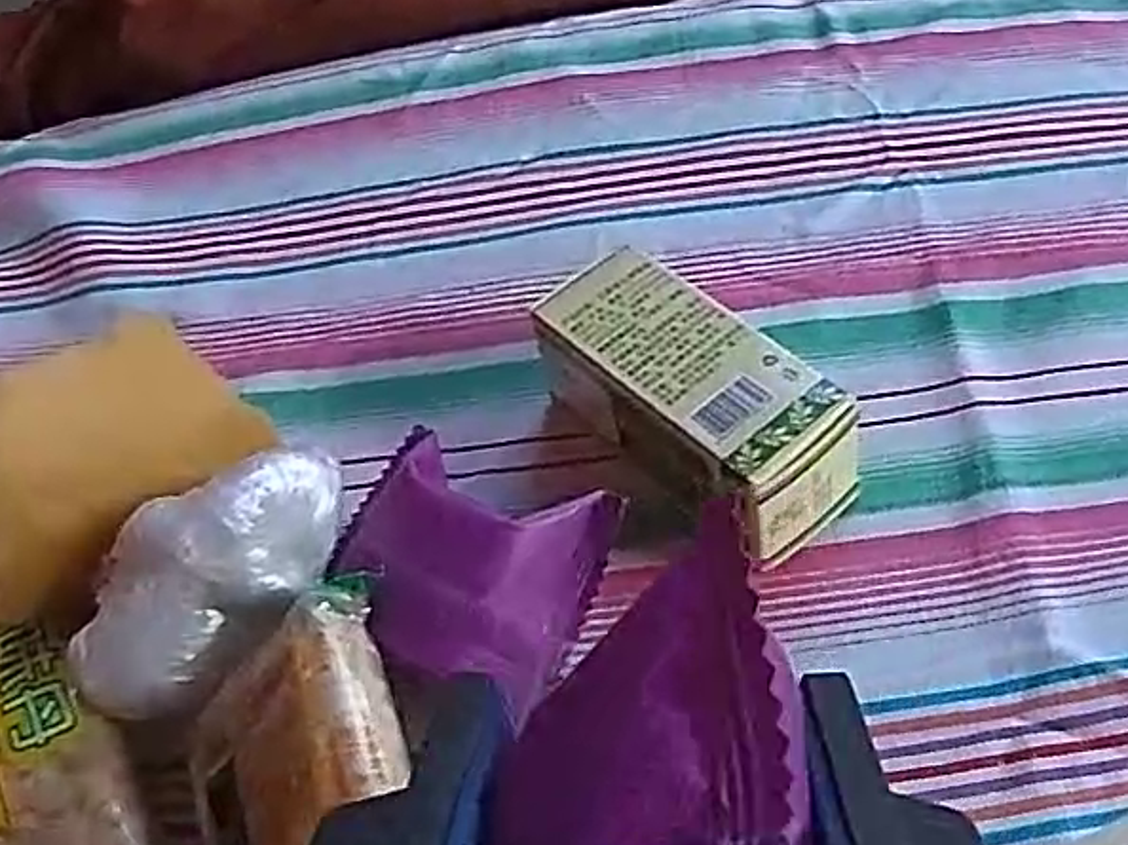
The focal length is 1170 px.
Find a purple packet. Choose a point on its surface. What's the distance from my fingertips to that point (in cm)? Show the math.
Where the fingertips would meet: pixel (652, 716), depth: about 12.9 cm
Purple packet: pixel (473, 591), depth: about 20.6 cm
Forward = object depth - fingertip depth = 20.6 - 12.9 = 7.7 cm
Right of the fingertips: about -3.1 cm
Down from the fingertips: about -0.1 cm
Total distance = sqrt(forward^2 + right^2 + down^2) = sqrt(7.7^2 + (-3.1)^2 + (-0.1)^2) = 8.3 cm
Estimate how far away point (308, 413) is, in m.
0.28
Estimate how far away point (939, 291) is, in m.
0.28
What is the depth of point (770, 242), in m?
0.30
